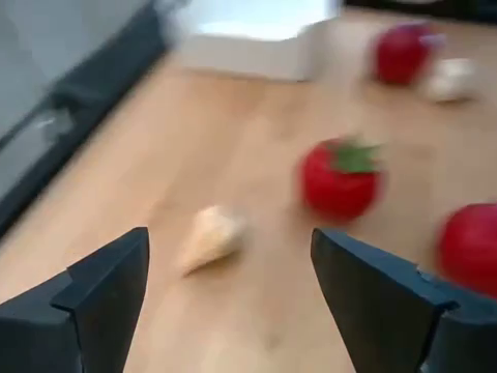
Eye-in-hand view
Prompt: Determine the axial distance between the fingertips and the small garlic clove. Report lengths in cm.
Response: 14.0

Prompt: Within 4 cm, is the end effector aimed at the small garlic clove? Return a boolean.
Response: False

